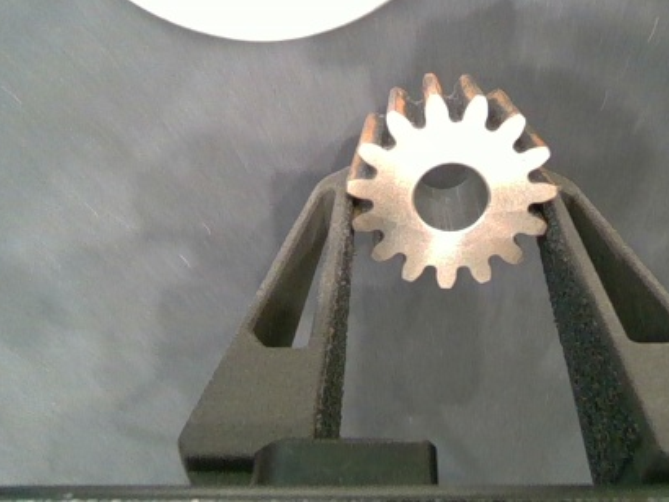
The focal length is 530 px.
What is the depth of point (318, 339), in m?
0.075
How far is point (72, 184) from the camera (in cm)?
17.8
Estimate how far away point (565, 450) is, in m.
0.201
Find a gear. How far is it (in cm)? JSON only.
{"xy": [472, 142], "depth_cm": 9.8}
